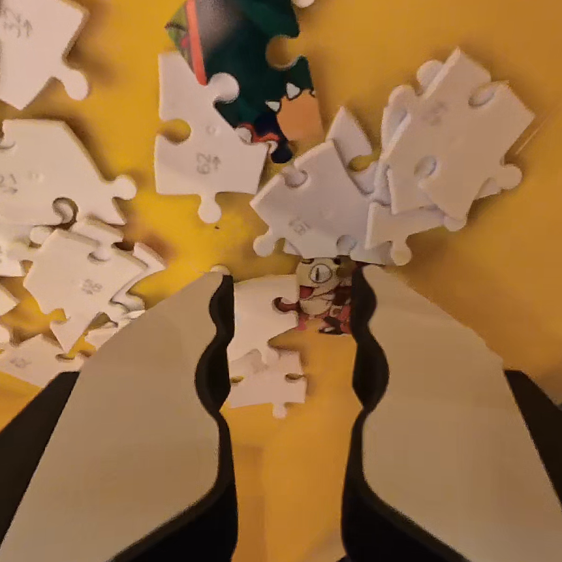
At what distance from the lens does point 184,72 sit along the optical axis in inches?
4.24

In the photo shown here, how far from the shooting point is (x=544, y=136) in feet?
0.391

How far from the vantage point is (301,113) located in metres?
0.113

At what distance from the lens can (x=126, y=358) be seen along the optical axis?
95 millimetres

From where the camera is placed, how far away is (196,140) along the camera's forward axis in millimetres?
117

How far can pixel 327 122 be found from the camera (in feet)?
0.385

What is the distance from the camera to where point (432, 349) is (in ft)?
0.316

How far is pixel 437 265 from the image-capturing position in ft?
0.464

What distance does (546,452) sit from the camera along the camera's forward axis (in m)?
0.074
